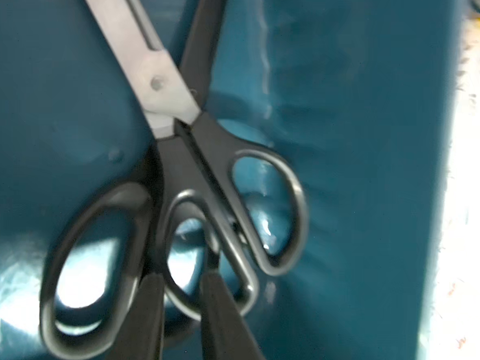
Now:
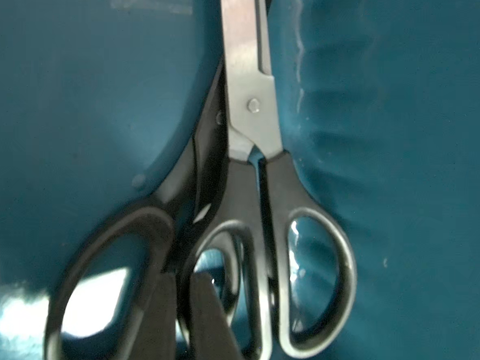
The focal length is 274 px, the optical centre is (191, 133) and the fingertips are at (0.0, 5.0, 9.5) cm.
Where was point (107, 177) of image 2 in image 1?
[84, 158]
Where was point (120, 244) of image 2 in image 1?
[105, 218]
